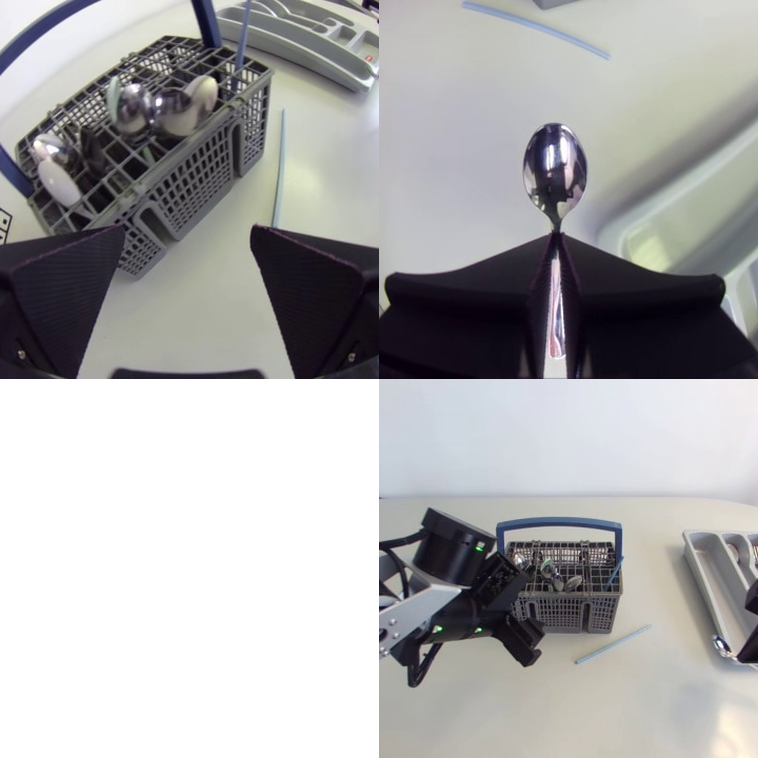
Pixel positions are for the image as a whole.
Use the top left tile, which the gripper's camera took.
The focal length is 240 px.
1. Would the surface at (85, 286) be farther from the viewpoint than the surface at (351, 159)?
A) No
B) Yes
A) No
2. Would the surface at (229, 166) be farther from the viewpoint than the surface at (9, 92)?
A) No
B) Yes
A) No
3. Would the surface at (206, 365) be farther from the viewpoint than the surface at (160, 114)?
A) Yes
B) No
A) Yes
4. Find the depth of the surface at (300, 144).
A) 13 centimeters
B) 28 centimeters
B) 28 centimeters
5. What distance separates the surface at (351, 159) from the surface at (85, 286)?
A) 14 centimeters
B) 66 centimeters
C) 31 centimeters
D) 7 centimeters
C) 31 centimeters
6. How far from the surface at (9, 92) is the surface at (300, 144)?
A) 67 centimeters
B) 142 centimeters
A) 67 centimeters
